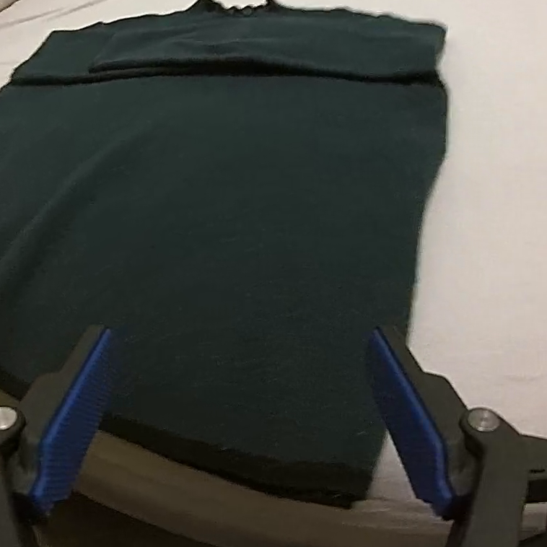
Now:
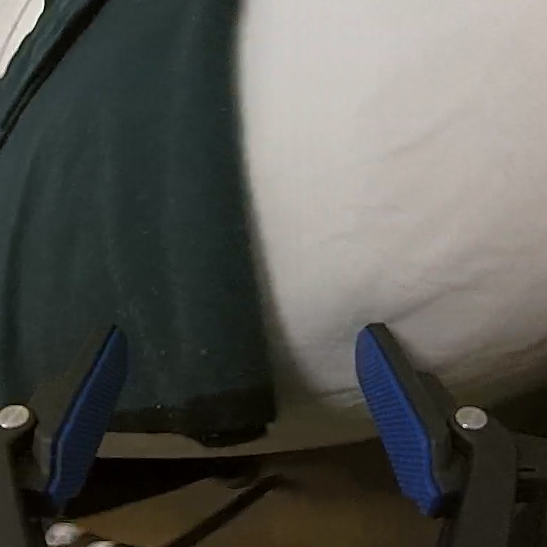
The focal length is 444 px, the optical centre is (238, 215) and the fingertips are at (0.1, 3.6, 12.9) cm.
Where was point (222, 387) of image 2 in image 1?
[330, 459]
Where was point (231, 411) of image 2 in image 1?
[343, 480]
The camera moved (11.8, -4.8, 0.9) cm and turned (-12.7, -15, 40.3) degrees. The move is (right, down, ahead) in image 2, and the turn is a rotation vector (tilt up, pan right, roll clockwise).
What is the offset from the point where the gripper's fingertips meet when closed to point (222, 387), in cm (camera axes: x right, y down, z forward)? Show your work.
Same point in image 1: (330, 459)
Lens distortion: too large to triangulate
Depth by eye ~ 12.2 cm
Right of the camera ~ -0.5 cm
Down from the camera ~ 5.0 cm
From the fingertips = (right, down, depth) - fingertips = (-0.5, 5.0, 12.2) - (0.1, 3.6, 12.9) = (-0.6, 1.4, -0.7) cm
Between the fingers? maybe
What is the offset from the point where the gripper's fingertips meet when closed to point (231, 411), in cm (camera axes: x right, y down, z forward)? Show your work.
Same point in image 1: (343, 480)
Lens distortion: too large to triangulate
Depth by eye ~ 11.9 cm
Right of the camera ~ -0.2 cm
Down from the camera ~ 5.7 cm
From the fingertips = (right, down, depth) - fingertips = (-0.2, 5.7, 11.9) - (0.1, 3.6, 12.9) = (-0.3, 2.1, -1.0) cm
Between the fingers? maybe
